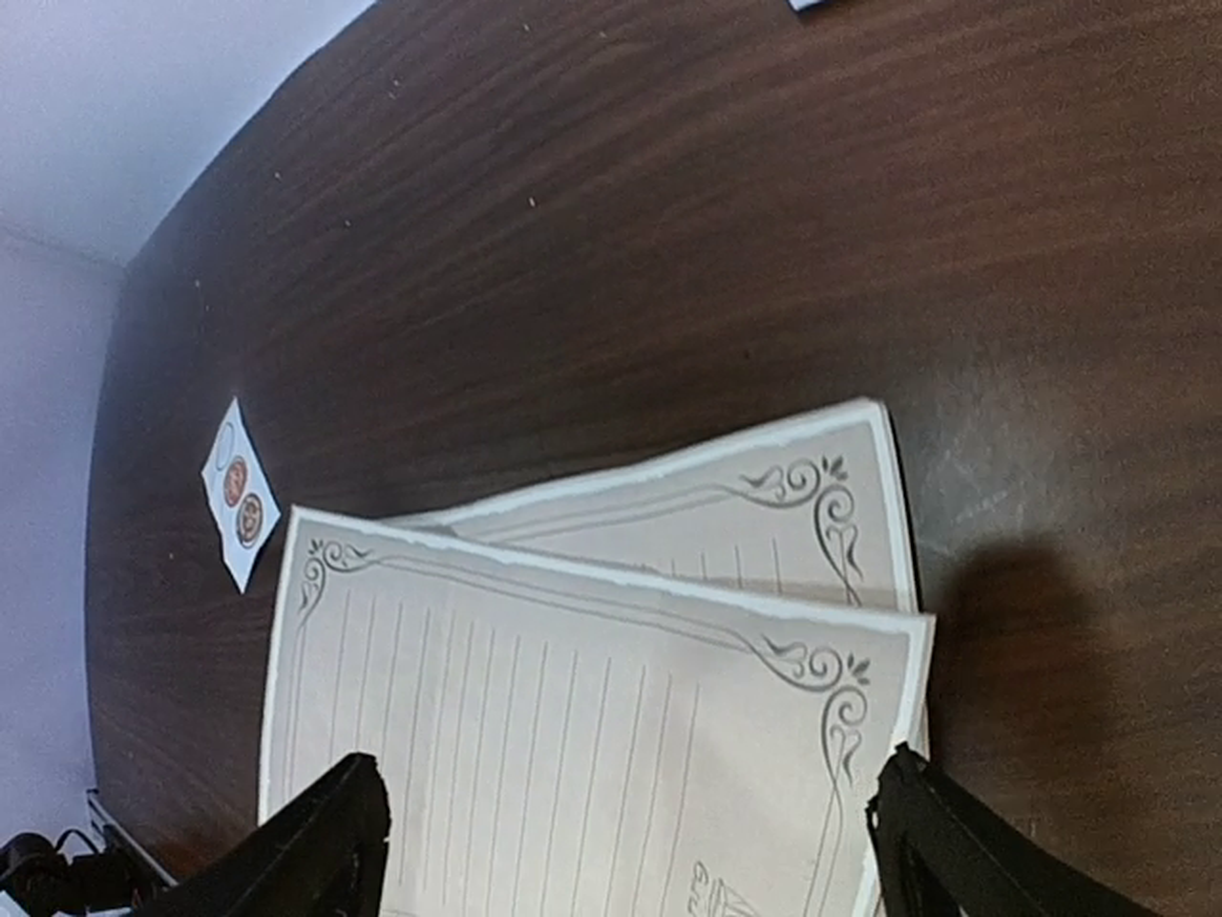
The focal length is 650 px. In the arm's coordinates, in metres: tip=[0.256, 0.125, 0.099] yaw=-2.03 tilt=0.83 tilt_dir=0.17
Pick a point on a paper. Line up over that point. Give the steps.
Paper: pixel (600, 740)
Going straight down, the gripper lands at: (799, 713)
Error right in the picture ≈ -0.067 m
Error up in the picture ≈ -0.013 m
Picture right, in the arm's axes = (cos(yaw), sin(yaw)) = (cos(-2.03), sin(-2.03)) = (-0.443, -0.896)
Picture up, in the arm's axes = (-sin(yaw), cos(yaw)) = (0.896, -0.443)
Move = error right × picture right + error up × picture up = -0.067 × (-0.443, -0.896) + (-0.013) × (0.896, -0.443) = (0.018, 0.066) m
Goal = tip + move = (0.256, 0.125) + (0.018, 0.066) = (0.274, 0.191) m
Distance to move = √(0.018² + 0.066²) = 0.068 m
Lined up already (within 0.02 m)? 0.068 ≥ 0.02, so no
